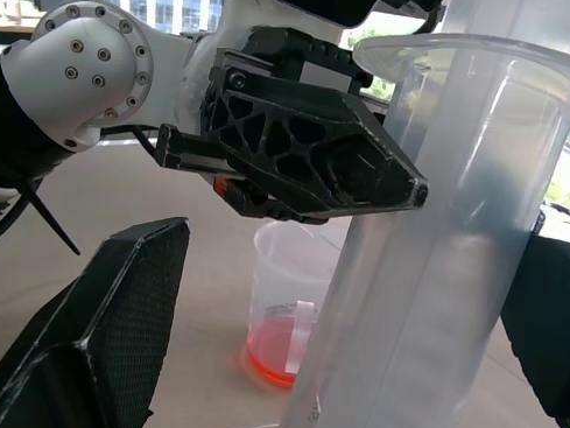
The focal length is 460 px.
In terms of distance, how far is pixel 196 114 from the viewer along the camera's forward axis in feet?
0.512

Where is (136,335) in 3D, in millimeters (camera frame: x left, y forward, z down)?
(23, 73, 19)

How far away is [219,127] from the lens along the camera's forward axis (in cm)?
12.6

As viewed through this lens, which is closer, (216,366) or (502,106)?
(502,106)

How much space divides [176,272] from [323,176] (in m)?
0.037

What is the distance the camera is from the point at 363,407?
93mm

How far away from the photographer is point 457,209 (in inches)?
3.33

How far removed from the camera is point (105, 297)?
0.214 feet

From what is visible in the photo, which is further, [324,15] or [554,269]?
[324,15]

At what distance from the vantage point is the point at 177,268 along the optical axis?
95 mm

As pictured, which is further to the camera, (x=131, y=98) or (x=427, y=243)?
(x=131, y=98)

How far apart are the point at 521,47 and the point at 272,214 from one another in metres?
0.091

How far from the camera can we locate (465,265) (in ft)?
0.280

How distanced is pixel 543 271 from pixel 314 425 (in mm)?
57

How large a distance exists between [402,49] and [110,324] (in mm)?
77

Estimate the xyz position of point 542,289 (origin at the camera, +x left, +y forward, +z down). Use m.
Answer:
(-0.048, 0.084, 0.014)

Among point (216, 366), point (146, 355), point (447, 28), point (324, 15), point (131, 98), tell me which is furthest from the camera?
point (216, 366)

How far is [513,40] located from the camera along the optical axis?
0.079 metres

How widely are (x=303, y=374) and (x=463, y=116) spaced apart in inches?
2.52

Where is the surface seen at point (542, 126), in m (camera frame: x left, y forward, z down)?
(-0.048, 0.084, -0.016)

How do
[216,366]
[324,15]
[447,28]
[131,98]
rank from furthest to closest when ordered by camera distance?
[216,366]
[131,98]
[324,15]
[447,28]

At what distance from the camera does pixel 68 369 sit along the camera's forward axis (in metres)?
0.059
